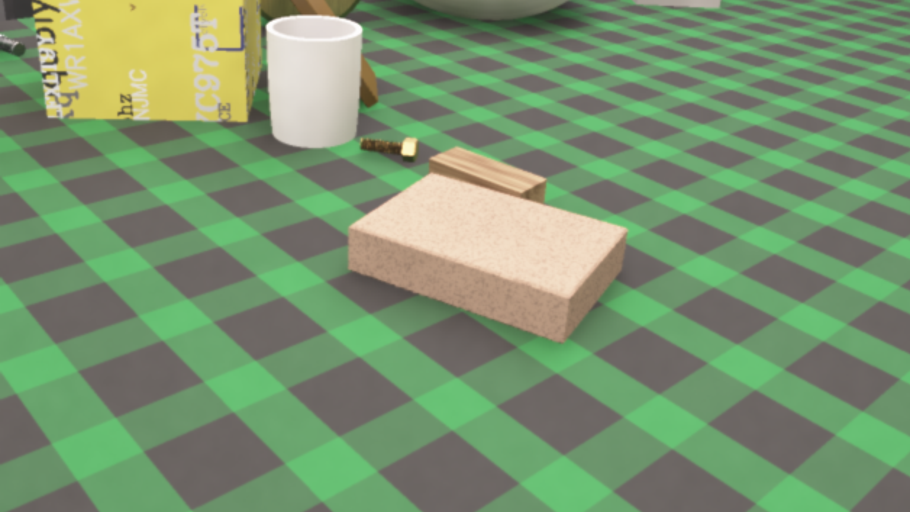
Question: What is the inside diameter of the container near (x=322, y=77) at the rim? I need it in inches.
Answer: 1.5 inches

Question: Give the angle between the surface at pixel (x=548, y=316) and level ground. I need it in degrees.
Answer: 90 deg

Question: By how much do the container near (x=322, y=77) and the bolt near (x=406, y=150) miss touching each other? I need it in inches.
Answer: 0.5 inches

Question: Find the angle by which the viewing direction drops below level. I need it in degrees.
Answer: 29 deg

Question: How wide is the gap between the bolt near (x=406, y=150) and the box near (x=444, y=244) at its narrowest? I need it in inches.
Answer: 1.9 inches

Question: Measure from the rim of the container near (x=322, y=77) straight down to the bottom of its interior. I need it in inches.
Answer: 1.9 inches

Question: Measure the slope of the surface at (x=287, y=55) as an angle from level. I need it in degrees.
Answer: 90 deg

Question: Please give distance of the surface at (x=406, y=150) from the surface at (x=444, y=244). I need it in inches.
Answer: 4.3 inches

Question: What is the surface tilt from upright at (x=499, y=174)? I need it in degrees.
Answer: 89 deg

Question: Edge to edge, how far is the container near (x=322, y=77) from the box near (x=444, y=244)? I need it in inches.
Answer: 3.0 inches

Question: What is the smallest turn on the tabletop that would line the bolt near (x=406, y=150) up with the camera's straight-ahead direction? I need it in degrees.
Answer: 82 deg

